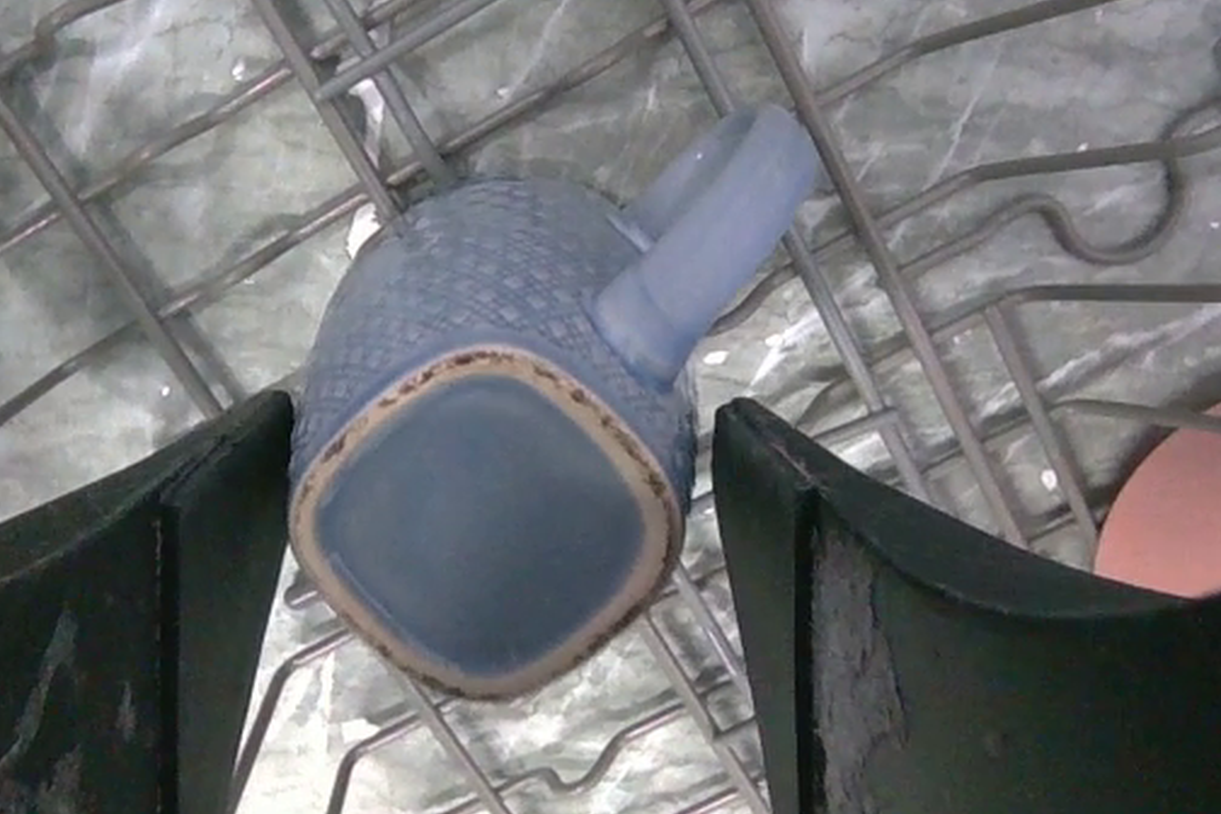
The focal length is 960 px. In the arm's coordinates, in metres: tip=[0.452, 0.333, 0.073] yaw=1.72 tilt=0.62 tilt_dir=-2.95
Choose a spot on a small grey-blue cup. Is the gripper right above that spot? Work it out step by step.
Small grey-blue cup: at (493, 442)
Going straight down, the gripper lands at: (521, 408)
Error right in the image ≈ -0.001 m
Error up in the image ≈ 0.010 m, after correcting for the viewing angle (in raw pixels, the point is below the landing spot)
Image right, in the arm's axes = (cos(yaw), sin(yaw)) = (cos(1.72), sin(1.72)) = (-0.149, 0.989)
Image up, in the arm's axes = (-sin(yaw), cos(yaw)) = (-0.989, -0.149)
Move = error right * image right + error up * image up = -0.001 * (-0.149, 0.989) + 0.010 * (-0.989, -0.149) = (-0.010, -0.002) m
New position = tip + move = (0.452, 0.333) + (-0.010, -0.002) = (0.442, 0.331) m
Distance to move = sqrt((-0.010)^2 + (-0.002)^2) = 0.010 m
Lined up (within 0.02 m)? 0.010 < 0.02, so yes
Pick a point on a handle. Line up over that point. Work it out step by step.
Handle: at (713, 216)
Going straight down, the gripper lands at: (521, 408)
Error right in the image ≈ 0.027 m
Error up in the image ≈ 0.032 m
Image right, in the arm's axes = (cos(yaw), sin(yaw)) = (cos(1.72), sin(1.72)) = (-0.149, 0.989)
Image up, in the arm's axes = (-sin(yaw), cos(yaw)) = (-0.989, -0.149)
Move = error right * image right + error up * image up = 0.027 * (-0.149, 0.989) + 0.032 * (-0.989, -0.149) = (-0.036, 0.022) m
New position = tip + move = (0.452, 0.333) + (-0.036, 0.022) = (0.416, 0.355) m
Distance to move = sqrt((-0.036)^2 + 0.022^2) = 0.042 m
Lined up to begin with (within 0.02 m)? 0.042 >= 0.02, so no
